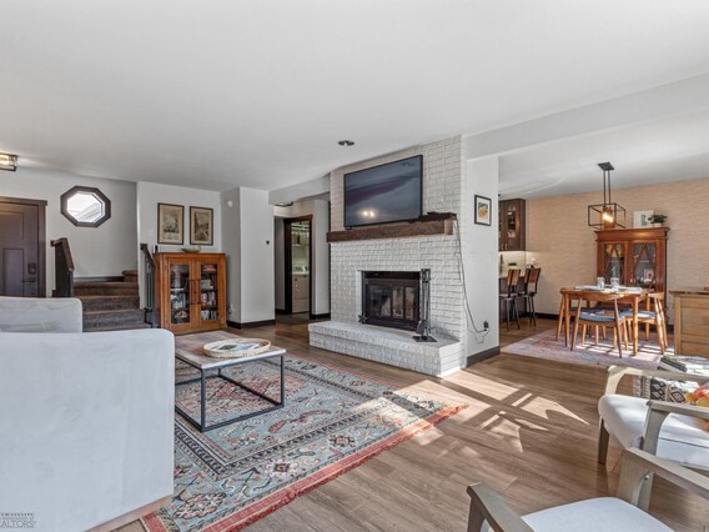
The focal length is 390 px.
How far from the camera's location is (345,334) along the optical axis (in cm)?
444

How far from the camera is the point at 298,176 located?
5.71m

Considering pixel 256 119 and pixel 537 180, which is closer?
pixel 256 119

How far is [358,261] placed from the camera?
4902mm

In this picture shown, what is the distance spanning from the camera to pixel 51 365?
1392 mm

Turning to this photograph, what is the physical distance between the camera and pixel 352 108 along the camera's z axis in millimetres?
3180

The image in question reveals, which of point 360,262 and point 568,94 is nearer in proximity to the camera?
point 568,94

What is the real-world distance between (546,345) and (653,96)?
123 inches

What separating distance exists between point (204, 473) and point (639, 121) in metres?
3.74

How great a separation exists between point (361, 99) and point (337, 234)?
2250 mm

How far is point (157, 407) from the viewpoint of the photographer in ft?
5.35

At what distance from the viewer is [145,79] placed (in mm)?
2694

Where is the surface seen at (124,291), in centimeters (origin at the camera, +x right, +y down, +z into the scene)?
(-348, 39, 588)

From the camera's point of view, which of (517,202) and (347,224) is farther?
(517,202)

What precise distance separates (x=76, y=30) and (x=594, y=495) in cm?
357

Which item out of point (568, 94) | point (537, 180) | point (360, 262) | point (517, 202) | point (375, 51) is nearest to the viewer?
point (375, 51)

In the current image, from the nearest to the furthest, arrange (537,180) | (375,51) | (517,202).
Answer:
(375,51) < (537,180) < (517,202)

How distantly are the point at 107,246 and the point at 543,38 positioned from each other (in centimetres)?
638

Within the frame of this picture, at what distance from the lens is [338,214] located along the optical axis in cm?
523

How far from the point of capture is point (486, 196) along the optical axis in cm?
424

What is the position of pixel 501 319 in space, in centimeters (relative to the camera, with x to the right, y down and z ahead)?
(256, 92, 668)

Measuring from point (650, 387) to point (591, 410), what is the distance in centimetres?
65

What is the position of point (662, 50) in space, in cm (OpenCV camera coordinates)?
(185, -130, 229)
